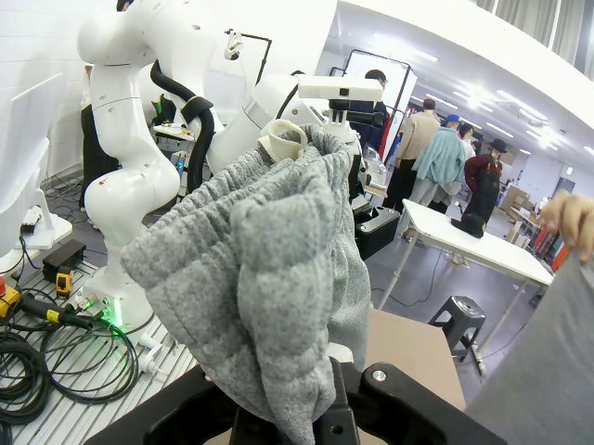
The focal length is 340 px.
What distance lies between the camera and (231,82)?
97.87 inches

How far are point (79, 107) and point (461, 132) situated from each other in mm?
4329

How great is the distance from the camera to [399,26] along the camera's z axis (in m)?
3.443

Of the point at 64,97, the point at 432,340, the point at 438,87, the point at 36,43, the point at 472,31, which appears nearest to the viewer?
the point at 432,340

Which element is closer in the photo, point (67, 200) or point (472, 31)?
point (67, 200)

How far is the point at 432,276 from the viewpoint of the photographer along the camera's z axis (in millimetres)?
3419

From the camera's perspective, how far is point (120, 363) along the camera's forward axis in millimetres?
637

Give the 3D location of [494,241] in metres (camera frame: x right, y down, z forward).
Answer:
(1.384, 0.077, 2.092)

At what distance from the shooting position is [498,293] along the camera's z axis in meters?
3.539

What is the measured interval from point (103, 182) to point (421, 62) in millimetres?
5358

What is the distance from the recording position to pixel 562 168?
5120 mm

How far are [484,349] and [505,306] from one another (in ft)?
3.915

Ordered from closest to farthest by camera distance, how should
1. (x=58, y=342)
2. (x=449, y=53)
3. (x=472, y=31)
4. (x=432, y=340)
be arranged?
(x=58, y=342) → (x=432, y=340) → (x=472, y=31) → (x=449, y=53)

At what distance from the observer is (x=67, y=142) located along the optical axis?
103.25 inches

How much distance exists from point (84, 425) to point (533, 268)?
7.823 ft

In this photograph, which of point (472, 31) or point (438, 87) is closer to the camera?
point (472, 31)

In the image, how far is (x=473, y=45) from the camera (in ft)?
10.228

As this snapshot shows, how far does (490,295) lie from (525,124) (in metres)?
3.640

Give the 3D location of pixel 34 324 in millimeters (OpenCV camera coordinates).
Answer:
(-620, 223, 600)

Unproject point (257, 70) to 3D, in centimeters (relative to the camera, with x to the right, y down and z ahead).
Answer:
(-29.4, -118.2, 229.2)

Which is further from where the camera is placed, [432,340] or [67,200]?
[67,200]

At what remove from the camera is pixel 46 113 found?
77.4cm

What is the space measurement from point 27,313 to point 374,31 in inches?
190.38
